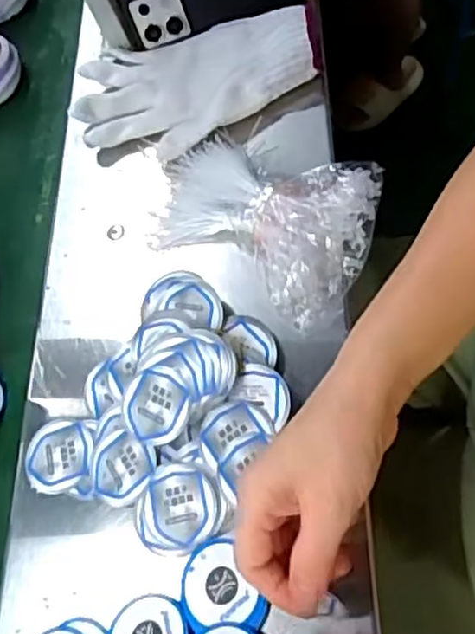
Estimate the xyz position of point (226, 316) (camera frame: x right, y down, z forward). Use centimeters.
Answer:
(-0.8, -0.2, 47.8)

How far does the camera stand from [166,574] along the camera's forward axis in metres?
0.44

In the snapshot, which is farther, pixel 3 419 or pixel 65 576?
pixel 3 419

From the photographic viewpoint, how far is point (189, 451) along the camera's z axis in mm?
451

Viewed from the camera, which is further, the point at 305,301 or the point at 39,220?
the point at 39,220

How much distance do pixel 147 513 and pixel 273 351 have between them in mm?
129

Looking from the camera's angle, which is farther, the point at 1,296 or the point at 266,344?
the point at 1,296

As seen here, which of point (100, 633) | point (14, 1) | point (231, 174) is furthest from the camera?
point (14, 1)

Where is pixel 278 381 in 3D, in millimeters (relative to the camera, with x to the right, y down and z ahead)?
(27, 40, 451)

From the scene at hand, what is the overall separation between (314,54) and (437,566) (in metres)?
0.41

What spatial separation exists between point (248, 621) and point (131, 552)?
0.09 m

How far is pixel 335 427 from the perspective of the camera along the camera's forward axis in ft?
1.13

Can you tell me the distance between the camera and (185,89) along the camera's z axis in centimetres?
56.4

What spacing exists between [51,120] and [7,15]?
16.8cm

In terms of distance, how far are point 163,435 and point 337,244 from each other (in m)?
0.17

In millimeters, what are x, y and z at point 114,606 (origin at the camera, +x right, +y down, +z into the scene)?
(-74, 172, 441)

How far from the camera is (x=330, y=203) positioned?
0.48m

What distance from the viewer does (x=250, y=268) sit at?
511 millimetres

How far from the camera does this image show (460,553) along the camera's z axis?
1.712 feet

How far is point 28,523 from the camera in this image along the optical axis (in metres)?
0.47

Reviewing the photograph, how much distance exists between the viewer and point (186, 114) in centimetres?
55.9

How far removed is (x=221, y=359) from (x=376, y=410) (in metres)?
0.13

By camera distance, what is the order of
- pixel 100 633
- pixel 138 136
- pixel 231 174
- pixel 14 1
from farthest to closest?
pixel 14 1 > pixel 138 136 > pixel 231 174 > pixel 100 633
